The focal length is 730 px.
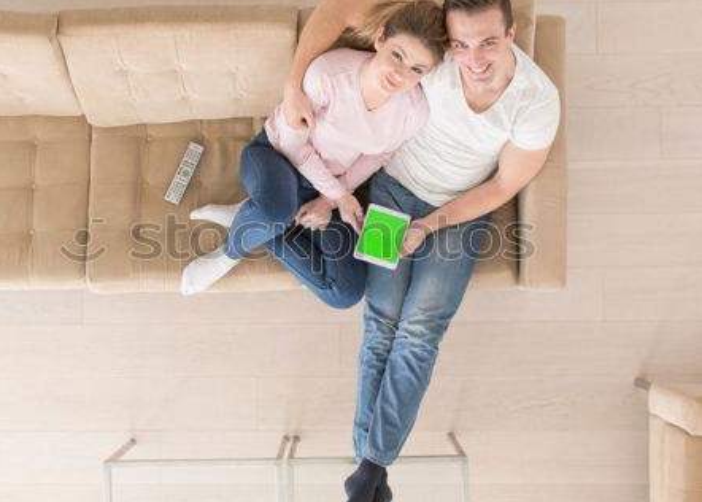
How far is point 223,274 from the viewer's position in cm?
210

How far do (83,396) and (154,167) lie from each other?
89cm

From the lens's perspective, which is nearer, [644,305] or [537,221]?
[537,221]

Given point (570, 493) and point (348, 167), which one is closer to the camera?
point (348, 167)

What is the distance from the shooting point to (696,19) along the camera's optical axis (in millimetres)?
2628

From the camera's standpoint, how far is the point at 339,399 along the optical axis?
2.56 metres

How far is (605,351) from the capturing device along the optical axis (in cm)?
262

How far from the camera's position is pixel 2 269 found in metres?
2.12

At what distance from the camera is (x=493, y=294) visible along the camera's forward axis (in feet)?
8.51

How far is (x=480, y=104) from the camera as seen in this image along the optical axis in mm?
1817

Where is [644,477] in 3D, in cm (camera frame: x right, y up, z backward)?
(102, -79, -263)

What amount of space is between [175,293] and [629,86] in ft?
5.72

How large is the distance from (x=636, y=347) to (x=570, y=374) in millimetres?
244

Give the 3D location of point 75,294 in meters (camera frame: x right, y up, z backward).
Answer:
(-0.97, -0.15, -2.51)

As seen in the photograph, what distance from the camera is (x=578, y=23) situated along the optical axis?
2598 mm

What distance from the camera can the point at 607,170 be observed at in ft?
8.57

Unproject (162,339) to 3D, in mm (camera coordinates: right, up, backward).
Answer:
(-662, -309, -2524)

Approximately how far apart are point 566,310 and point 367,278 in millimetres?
843

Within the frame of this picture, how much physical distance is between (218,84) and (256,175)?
0.31m

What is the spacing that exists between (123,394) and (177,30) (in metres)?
1.30

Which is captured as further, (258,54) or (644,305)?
(644,305)
